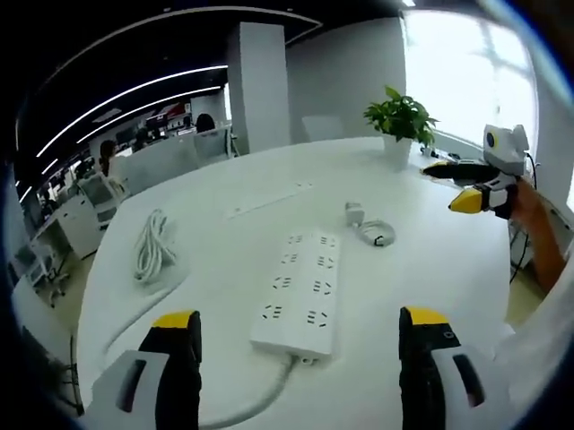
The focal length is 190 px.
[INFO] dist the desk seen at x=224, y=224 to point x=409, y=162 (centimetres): 86.4
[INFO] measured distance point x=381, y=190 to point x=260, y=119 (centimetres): 241.4
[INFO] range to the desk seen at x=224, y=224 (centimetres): 41.3
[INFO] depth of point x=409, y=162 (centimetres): 77.7
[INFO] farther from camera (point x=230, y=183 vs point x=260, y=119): point x=260, y=119
